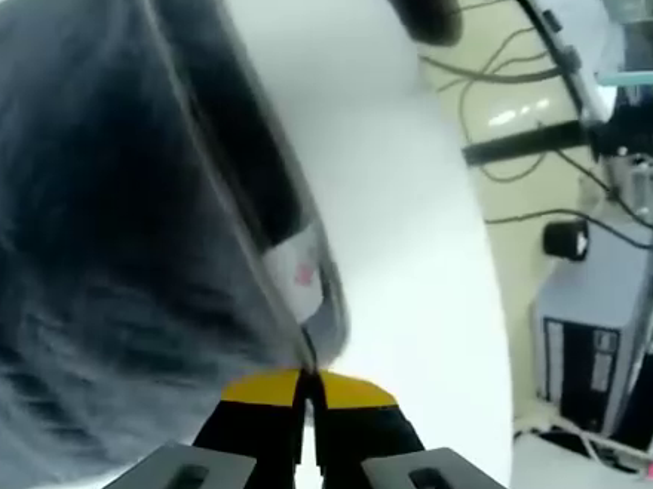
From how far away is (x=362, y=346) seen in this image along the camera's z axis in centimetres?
21.1

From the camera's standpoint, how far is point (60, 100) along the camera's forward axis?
0.112 metres

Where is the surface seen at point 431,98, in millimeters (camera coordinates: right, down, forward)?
(88, -118, 228)

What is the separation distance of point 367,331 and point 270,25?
21.9 centimetres

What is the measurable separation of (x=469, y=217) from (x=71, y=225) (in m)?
0.284

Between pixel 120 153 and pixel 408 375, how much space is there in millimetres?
251

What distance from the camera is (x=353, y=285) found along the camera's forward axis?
0.672 feet

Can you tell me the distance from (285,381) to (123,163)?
13.0cm

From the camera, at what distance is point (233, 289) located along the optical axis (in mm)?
160

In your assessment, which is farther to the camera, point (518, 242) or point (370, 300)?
point (518, 242)

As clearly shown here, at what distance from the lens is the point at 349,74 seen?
0.640ft

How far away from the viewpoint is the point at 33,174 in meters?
0.110

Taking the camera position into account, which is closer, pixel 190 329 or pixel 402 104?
pixel 190 329

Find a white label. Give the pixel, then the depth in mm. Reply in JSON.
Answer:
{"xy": [303, 274], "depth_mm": 177}

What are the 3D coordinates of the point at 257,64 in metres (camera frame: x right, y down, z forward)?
(-0.041, -0.111, 0.168)

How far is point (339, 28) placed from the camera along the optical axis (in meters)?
0.190

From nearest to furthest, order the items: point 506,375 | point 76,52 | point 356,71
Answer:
point 76,52, point 356,71, point 506,375

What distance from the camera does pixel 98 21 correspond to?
0.377 feet
